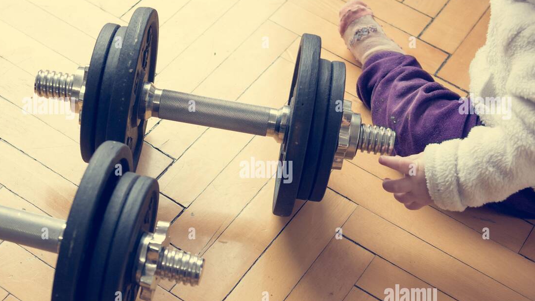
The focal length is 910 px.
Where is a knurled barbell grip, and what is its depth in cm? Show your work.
Location: (212, 112)
Edge pixels: (153, 103), (274, 124)
Size in pixels = sqrt((274 - 153)**2 + (124 - 103)**2) = 123 px
True size ~ 12.8 cm
Depth = focal length * true size / size in pixels = 910 * 12.8 / 123 = 94.7 cm
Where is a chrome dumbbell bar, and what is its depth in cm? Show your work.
Location: (223, 114)
Edge pixels: (34, 84), (393, 142)
Size in pixels = sqrt((393 - 34)**2 + (142 - 84)**2) = 364 px
True size ~ 37.4 cm
Depth = focal length * true size / size in pixels = 910 * 37.4 / 364 = 93.5 cm
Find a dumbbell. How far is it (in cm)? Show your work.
Location: (291, 124)
Edge pixels: (42, 71), (393, 144)
Size in pixels = sqrt((393 - 42)**2 + (144 - 71)**2) = 359 px
True size ~ 35.4 cm
Depth = focal length * true size / size in pixels = 910 * 35.4 / 359 = 89.7 cm
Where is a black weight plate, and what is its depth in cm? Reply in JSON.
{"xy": [83, 243], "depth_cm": 77.3}
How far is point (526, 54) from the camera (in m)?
0.880
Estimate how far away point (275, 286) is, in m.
0.952
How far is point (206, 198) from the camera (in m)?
1.004
